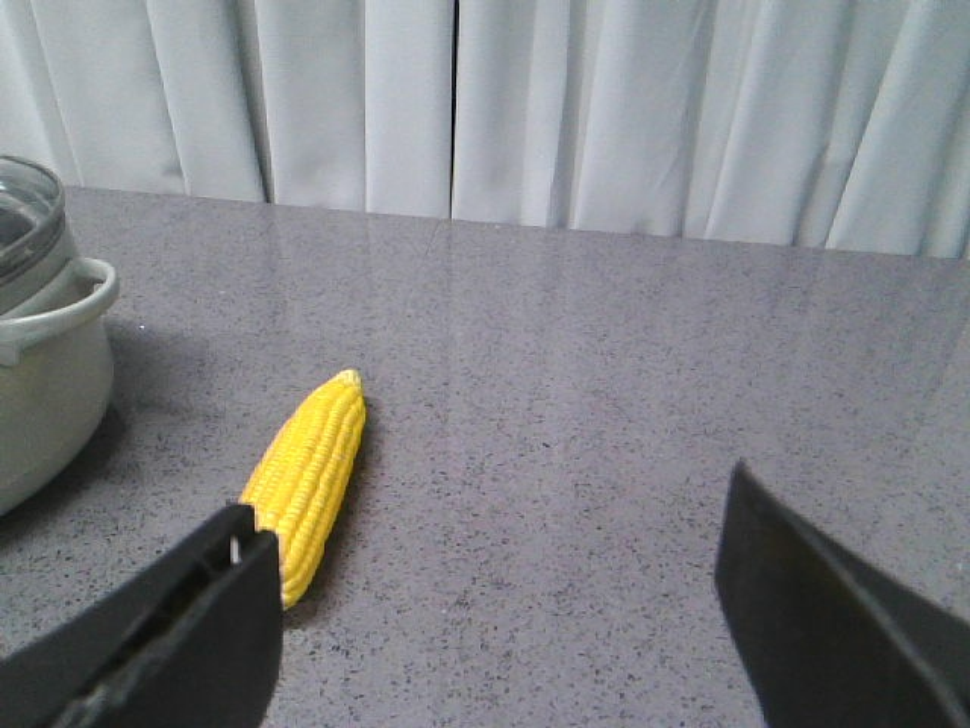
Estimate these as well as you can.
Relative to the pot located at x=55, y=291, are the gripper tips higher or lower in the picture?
The gripper tips are lower in the picture.
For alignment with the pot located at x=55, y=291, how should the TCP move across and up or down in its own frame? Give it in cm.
Go 21.9 cm to the left and 3.6 cm down.
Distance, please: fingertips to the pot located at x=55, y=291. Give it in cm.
Estimated at 34.5 cm.
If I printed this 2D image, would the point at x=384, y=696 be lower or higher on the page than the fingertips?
In the 2D image, the point at x=384, y=696 appears lower than the fingertips.
